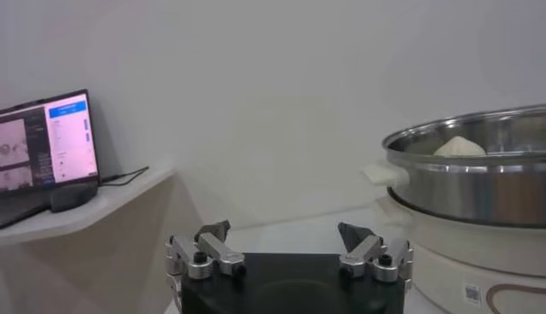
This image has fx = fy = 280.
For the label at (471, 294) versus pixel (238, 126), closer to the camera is the label at (471, 294).
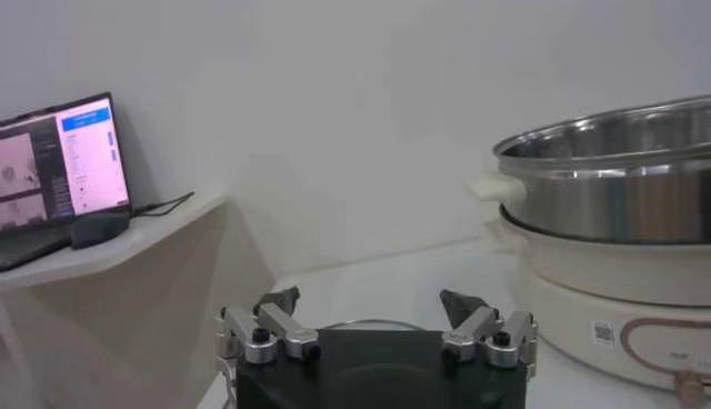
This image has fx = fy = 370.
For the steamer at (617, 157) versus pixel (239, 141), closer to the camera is the steamer at (617, 157).
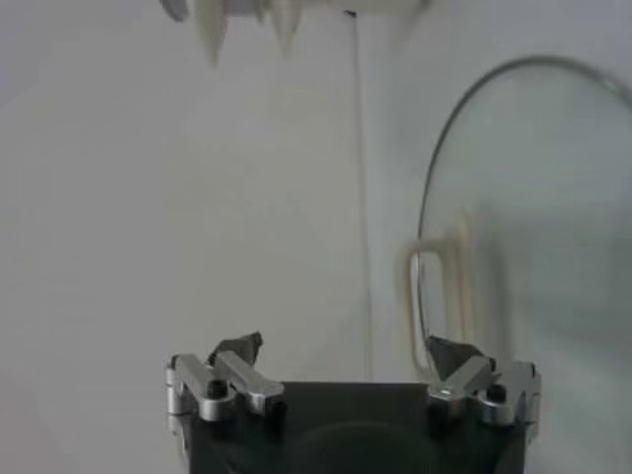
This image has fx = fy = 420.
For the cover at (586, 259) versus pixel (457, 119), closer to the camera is the cover at (586, 259).
